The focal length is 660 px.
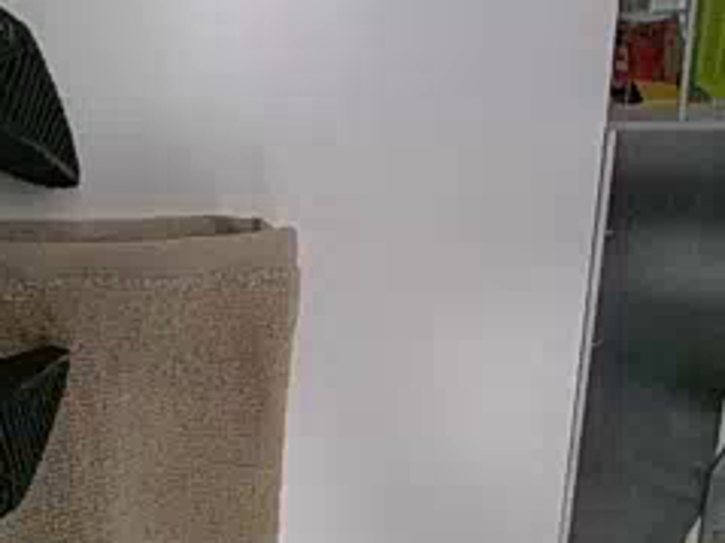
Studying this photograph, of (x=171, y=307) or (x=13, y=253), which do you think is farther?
(x=171, y=307)

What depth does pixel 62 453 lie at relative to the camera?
0.196 metres

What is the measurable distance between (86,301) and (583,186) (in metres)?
0.405

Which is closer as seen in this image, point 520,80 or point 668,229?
point 520,80

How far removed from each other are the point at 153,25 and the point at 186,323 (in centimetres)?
9.7

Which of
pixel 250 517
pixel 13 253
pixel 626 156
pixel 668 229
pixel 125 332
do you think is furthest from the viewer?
pixel 668 229

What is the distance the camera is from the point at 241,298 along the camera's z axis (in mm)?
226

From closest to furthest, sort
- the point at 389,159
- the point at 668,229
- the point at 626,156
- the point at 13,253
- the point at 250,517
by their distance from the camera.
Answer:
the point at 13,253 < the point at 250,517 < the point at 389,159 < the point at 626,156 < the point at 668,229

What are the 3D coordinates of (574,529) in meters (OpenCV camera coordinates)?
(1.081, 1.327, 3.495)

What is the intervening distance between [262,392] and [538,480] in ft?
1.157

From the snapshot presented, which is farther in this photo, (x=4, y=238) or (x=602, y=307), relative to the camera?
(x=602, y=307)

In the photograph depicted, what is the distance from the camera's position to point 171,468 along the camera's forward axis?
22.7 centimetres

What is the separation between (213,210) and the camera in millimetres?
231

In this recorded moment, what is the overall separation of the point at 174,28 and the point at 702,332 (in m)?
5.448

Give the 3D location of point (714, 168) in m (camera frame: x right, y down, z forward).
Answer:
(2.358, -0.699, 4.640)

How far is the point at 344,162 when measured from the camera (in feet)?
0.932

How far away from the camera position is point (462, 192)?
0.367 meters

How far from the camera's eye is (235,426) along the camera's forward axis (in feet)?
0.778

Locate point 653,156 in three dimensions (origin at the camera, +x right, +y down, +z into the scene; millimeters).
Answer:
(1503, -602, 3553)

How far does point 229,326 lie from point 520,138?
0.842 feet

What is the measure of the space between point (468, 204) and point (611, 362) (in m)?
3.420

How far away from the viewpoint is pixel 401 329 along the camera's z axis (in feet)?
1.114

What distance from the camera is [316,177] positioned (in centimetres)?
27.2
